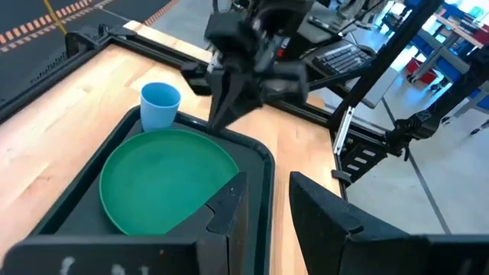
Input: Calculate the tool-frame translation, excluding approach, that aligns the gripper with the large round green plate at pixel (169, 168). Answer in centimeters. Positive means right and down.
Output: (-16.8, 16.9)
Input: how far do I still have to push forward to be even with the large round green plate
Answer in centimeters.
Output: 35.3
